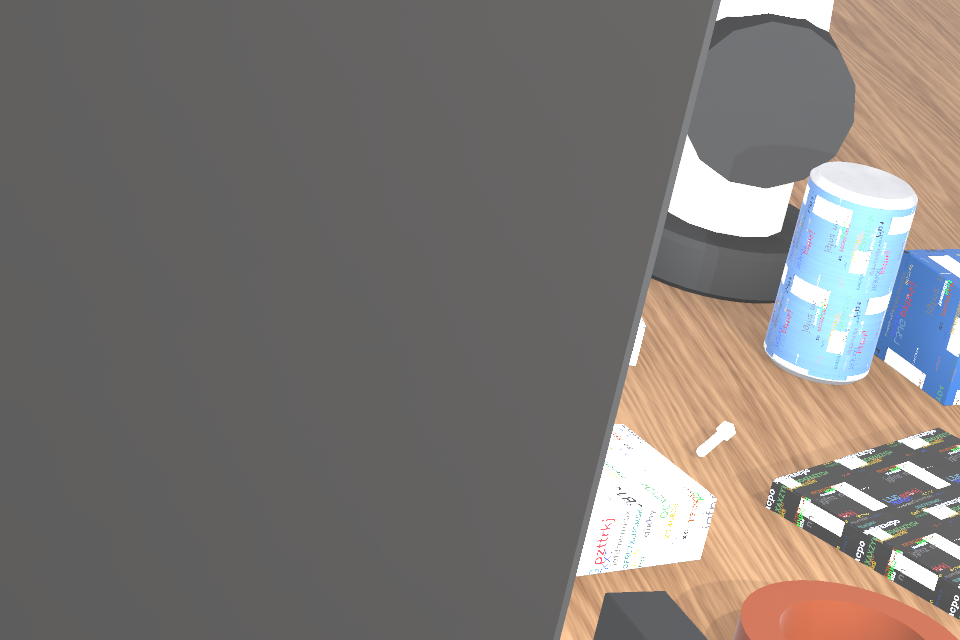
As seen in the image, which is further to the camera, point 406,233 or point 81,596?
point 81,596

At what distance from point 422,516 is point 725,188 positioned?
2.844 ft

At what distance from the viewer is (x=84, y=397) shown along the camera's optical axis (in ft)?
3.006

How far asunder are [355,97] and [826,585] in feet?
1.823

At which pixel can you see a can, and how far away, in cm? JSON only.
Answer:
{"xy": [840, 272], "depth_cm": 158.9}

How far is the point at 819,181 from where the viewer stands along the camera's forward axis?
1.588 metres

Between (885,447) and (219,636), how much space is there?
667mm

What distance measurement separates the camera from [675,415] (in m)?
1.530

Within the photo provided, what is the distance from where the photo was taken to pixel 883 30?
2419 millimetres

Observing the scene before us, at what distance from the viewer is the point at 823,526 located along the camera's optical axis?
4.652 feet

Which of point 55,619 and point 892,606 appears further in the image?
point 892,606

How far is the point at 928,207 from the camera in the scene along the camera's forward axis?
1976mm

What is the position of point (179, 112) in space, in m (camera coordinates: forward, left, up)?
(0.870, 0.097, 0.067)

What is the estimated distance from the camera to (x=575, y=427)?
2.774 ft

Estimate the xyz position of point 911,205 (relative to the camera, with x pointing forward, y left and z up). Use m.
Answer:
(1.586, -0.255, 0.068)

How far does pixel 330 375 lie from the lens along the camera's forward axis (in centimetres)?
87.5

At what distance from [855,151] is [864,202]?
501 millimetres

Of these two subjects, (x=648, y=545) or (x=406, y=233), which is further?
(x=648, y=545)
